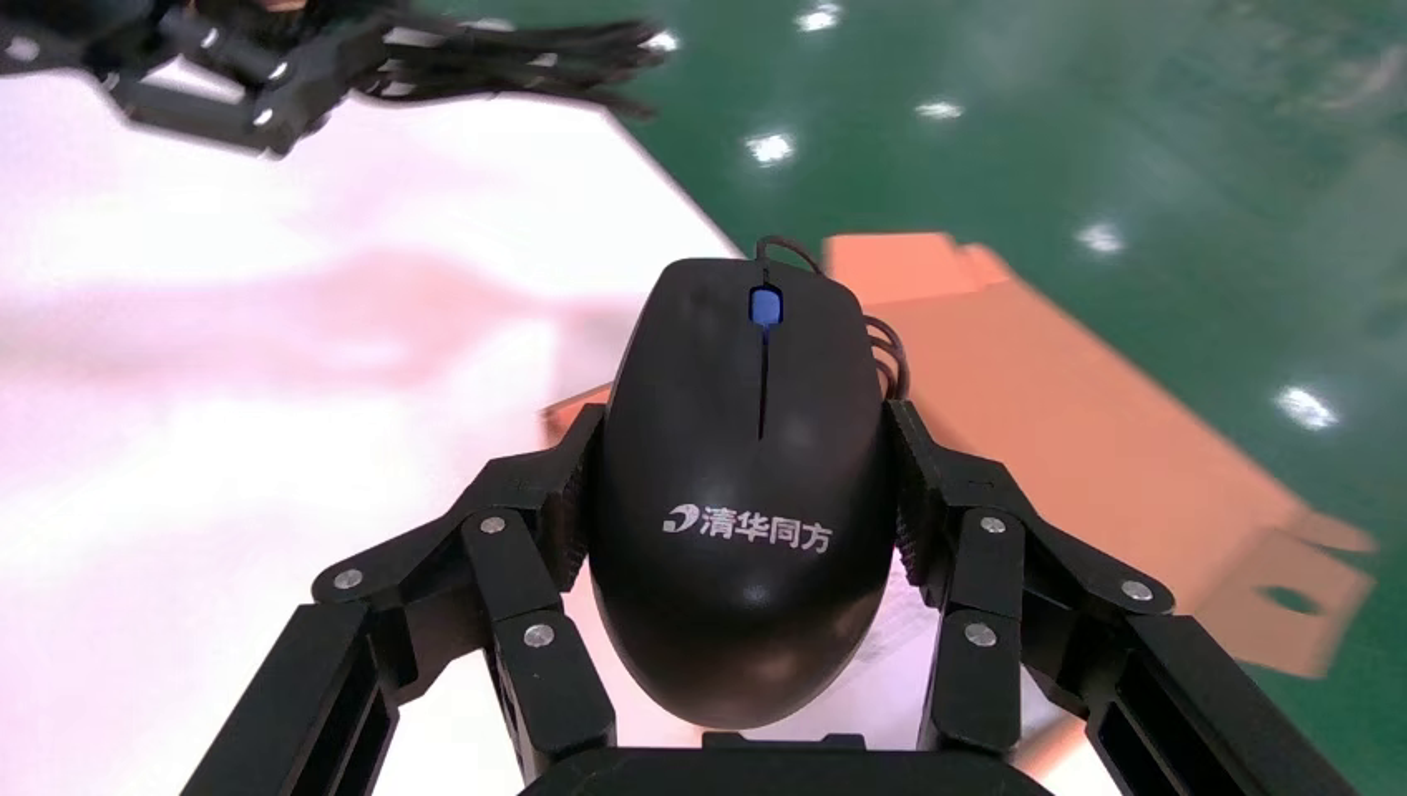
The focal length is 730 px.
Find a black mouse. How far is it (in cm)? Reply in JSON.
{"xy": [745, 504], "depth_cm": 12.2}
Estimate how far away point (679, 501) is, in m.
0.123
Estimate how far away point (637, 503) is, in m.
0.126
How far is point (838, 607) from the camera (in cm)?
12.3
